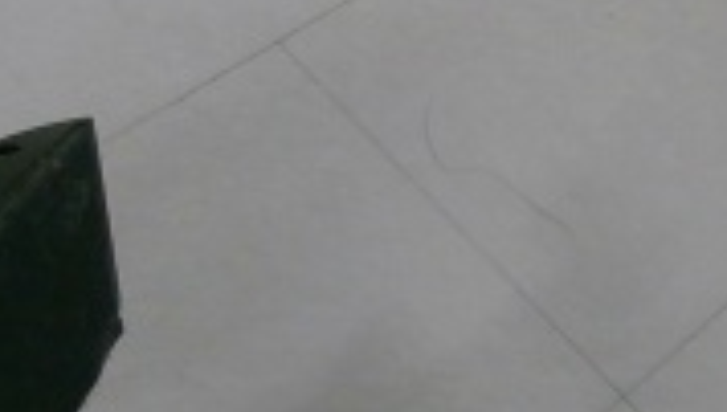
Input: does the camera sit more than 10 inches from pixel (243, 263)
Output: No.
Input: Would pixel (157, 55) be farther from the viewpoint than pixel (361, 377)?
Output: Yes.
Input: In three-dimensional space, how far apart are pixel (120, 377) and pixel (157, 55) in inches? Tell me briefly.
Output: Straight line: 2.6 inches.
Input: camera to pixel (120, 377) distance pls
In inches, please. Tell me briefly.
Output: 5.4 inches or so.
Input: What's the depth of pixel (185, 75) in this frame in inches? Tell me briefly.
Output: 6.7 inches.
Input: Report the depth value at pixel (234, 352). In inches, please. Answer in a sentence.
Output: The depth is 5.5 inches.
